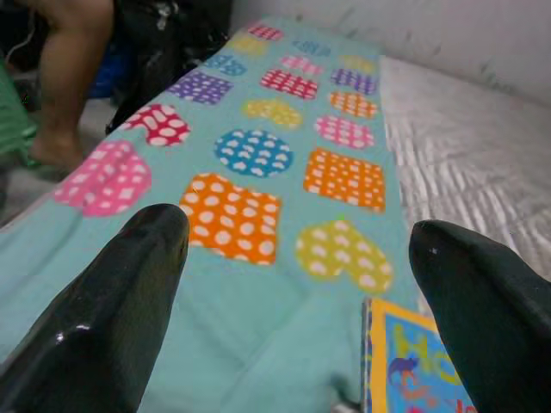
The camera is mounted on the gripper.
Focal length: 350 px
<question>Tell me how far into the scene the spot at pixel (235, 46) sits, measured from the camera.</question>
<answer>931 millimeters</answer>
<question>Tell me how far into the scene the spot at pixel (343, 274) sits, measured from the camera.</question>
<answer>417 millimeters</answer>
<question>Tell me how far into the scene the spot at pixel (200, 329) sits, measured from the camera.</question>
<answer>319 millimeters</answer>
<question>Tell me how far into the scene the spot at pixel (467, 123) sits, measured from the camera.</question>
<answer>941 millimeters</answer>
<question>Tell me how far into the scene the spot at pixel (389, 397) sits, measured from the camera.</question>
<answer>303 millimeters</answer>
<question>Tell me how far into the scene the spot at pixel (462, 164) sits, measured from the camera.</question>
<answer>737 millimeters</answer>
